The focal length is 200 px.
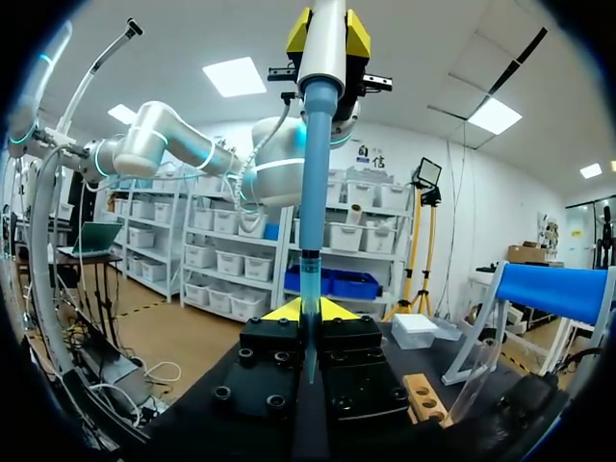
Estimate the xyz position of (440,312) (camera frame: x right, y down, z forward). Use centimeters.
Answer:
(167.5, 113.7, 209.6)

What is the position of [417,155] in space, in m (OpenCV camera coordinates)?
(1.390, -0.928, 2.324)

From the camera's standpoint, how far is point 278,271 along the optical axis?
1.843 metres

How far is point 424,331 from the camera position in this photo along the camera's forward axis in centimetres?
43.1

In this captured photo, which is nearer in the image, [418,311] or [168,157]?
[418,311]

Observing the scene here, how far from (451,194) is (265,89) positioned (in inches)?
105.30

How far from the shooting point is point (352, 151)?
7.896 feet

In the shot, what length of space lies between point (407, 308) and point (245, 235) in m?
1.653

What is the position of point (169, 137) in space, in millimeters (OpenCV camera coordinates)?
(-360, -223, 385)

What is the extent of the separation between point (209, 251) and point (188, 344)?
41.88 inches

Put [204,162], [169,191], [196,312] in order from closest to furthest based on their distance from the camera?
[204,162] < [196,312] < [169,191]

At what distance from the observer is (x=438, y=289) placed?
83.77 inches

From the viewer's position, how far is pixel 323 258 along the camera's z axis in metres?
2.322

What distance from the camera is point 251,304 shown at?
1774mm

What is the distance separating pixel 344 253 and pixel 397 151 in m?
1.568

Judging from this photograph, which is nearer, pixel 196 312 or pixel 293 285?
pixel 293 285

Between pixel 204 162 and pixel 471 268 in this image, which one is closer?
pixel 204 162

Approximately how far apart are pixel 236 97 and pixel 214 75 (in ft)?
1.735

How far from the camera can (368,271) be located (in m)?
2.274

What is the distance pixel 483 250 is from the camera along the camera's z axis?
2.104 metres

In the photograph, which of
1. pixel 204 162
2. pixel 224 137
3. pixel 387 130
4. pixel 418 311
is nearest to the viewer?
pixel 204 162

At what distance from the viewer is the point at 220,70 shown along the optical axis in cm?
150.8

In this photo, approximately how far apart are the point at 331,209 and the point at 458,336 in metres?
1.911
